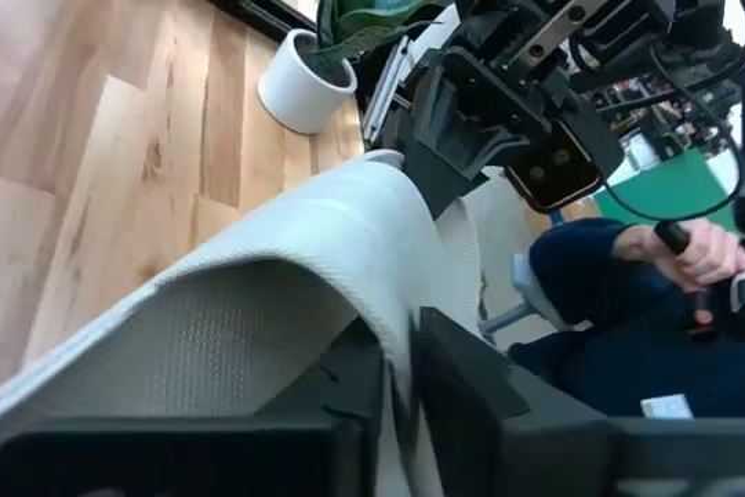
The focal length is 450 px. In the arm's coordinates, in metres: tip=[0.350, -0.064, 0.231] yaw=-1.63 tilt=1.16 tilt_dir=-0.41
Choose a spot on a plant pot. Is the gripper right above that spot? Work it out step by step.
Plant pot: at (301, 98)
Where the gripper would land: (121, 496)
Offset right in the image ≈ 0.046 m
Offset up in the image ≈ 0.400 m
Image right, in the arm's axes = (cos(yaw), sin(yaw)) = (cos(-1.63), sin(-1.63)) = (-0.059, -0.998)
Image up, in the arm's axes = (-sin(yaw), cos(yaw)) = (0.998, -0.059)
Move = offset right × image right + offset up × image up = 0.046 × (-0.059, -0.998) + 0.400 × (0.998, -0.059) = (0.396, -0.070) m
New position = tip + move = (0.350, -0.064) + (0.396, -0.070) = (0.746, -0.134) m
Distance to move = √(0.396² + (-0.070)²) = 0.402 m
Lined up (within 0.02 m)? 0.402 ≥ 0.02, so no
